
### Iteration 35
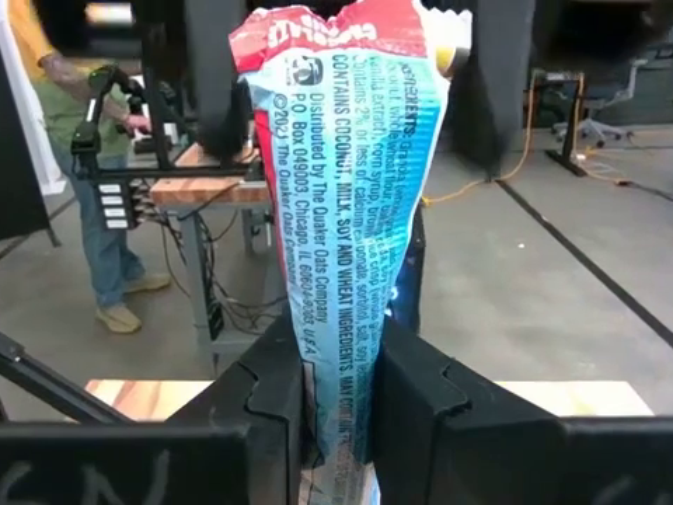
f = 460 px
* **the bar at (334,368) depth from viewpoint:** 0.08 meters
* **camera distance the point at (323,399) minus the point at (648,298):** -2.30 meters

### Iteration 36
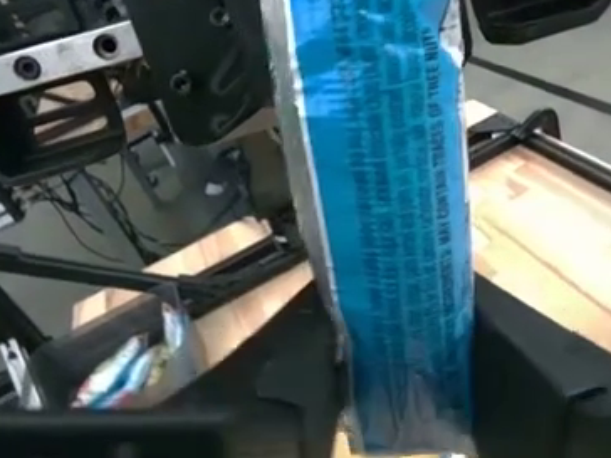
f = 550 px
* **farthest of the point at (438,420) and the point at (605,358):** the point at (438,420)
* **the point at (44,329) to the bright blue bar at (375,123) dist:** 0.76 meters
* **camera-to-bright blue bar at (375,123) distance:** 0.07 meters
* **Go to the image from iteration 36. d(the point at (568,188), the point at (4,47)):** 0.68 meters

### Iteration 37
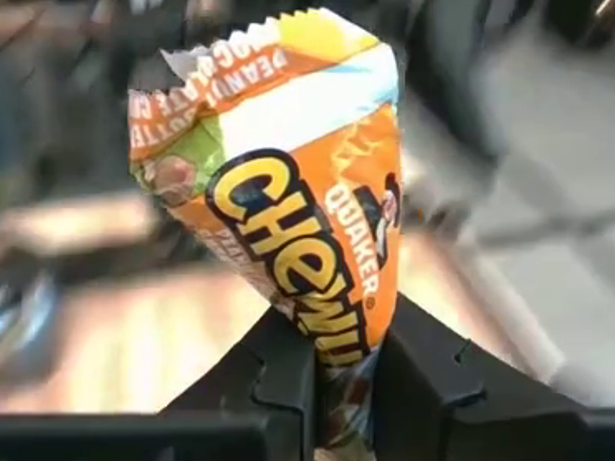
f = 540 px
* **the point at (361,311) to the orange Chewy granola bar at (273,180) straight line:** 0.02 meters
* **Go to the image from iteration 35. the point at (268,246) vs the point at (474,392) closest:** the point at (474,392)
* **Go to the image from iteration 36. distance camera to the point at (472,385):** 0.09 meters
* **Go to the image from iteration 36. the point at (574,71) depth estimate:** 2.56 meters
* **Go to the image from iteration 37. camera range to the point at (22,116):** 1.64 meters
